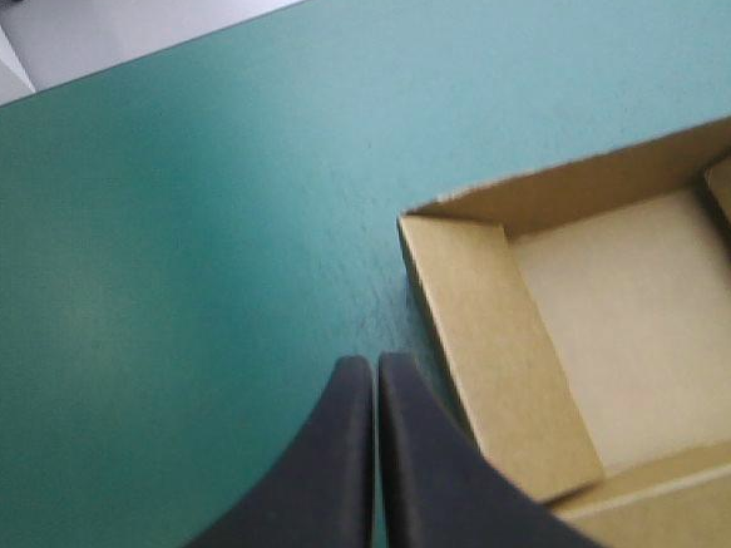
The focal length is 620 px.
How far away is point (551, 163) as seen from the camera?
0.472 m

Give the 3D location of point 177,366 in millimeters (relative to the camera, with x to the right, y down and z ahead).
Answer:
(-133, 65, 446)

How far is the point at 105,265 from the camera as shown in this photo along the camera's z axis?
0.476 meters

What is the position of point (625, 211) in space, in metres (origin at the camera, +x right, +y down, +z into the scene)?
(0.190, -0.046, 0.455)

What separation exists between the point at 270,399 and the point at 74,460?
5.37 inches

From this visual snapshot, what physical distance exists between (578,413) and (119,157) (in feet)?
1.307

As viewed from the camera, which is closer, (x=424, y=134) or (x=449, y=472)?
(x=449, y=472)

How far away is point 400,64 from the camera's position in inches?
20.11

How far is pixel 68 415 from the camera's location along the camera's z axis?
442mm

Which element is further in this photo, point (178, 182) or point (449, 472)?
point (178, 182)

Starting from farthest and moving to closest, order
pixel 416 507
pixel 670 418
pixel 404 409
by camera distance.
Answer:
pixel 670 418 → pixel 404 409 → pixel 416 507

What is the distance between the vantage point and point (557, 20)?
1.685 feet

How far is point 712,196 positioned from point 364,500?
45.9 centimetres

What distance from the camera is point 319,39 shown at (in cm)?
52.7

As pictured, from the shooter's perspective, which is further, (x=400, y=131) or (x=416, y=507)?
(x=400, y=131)

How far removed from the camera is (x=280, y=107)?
20.01 inches

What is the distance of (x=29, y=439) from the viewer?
439 millimetres

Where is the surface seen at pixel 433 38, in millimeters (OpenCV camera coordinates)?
(57, -200, 516)

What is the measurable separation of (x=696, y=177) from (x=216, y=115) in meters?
0.370

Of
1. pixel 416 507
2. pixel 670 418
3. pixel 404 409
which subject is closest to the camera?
pixel 416 507

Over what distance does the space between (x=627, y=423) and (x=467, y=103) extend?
263 mm

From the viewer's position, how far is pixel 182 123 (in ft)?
1.682

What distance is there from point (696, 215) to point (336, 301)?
267 millimetres
